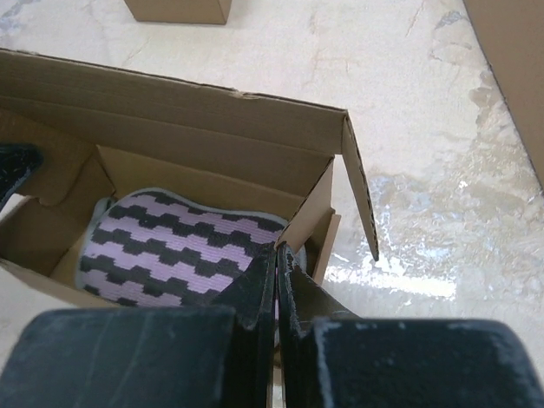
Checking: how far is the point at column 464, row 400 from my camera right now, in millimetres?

About 28 millimetres.

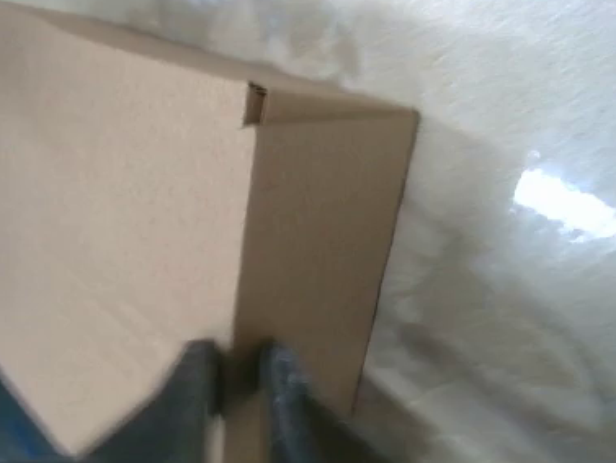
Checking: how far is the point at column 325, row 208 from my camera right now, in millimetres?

About 138 millimetres.

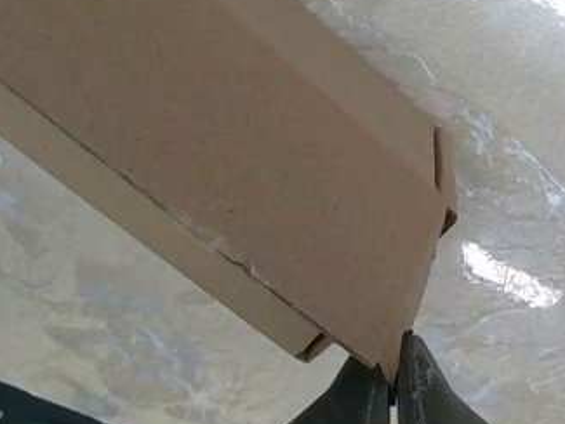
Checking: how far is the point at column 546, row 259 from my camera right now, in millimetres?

About 240 millimetres.

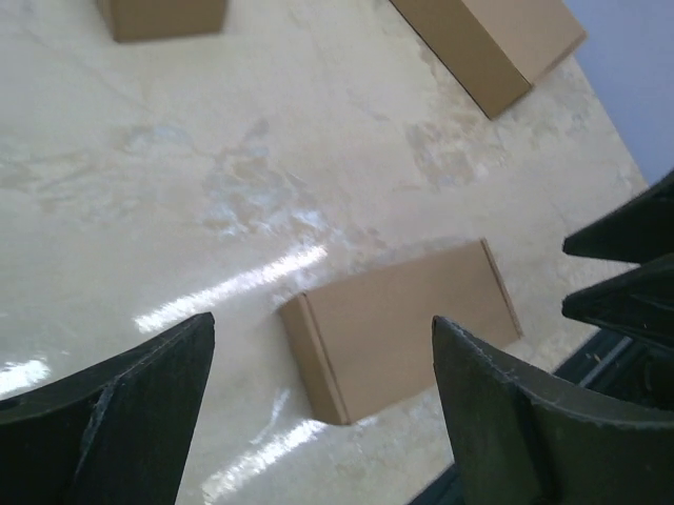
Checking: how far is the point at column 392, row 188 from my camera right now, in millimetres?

About 401 millimetres.

